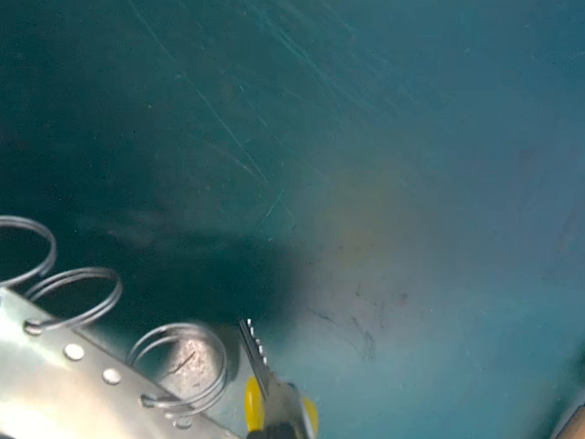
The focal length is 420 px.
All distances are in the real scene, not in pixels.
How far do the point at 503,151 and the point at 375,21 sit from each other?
102 millimetres

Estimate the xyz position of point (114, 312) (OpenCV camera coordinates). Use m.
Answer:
(-0.056, 0.027, 0.131)

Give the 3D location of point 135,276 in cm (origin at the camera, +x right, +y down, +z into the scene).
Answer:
(-5.0, 1.7, 13.1)

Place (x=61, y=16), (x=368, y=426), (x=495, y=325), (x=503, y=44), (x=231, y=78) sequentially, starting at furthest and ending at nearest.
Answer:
1. (x=495, y=325)
2. (x=368, y=426)
3. (x=503, y=44)
4. (x=231, y=78)
5. (x=61, y=16)

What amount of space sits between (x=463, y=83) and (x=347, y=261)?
0.087m

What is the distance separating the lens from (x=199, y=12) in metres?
0.115

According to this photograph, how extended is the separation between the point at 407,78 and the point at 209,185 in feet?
0.286

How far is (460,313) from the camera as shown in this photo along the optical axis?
0.769 feet

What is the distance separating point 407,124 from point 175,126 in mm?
95

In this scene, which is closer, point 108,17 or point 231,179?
point 108,17

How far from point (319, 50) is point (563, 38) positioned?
0.141 m

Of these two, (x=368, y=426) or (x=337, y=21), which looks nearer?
(x=337, y=21)

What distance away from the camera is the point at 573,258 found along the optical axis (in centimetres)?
28.3

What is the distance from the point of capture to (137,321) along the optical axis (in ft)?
0.447

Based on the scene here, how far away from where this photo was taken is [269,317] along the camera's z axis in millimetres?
165

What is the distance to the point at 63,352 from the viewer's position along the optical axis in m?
0.108

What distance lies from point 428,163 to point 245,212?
8.7 cm

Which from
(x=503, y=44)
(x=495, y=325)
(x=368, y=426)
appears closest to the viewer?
(x=503, y=44)

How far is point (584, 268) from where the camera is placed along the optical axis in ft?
0.969

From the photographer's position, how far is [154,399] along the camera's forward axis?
121 millimetres

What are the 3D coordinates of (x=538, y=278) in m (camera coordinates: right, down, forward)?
(0.149, 0.033, 0.267)

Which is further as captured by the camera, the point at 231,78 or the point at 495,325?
the point at 495,325

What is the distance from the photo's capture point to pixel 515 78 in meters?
0.197
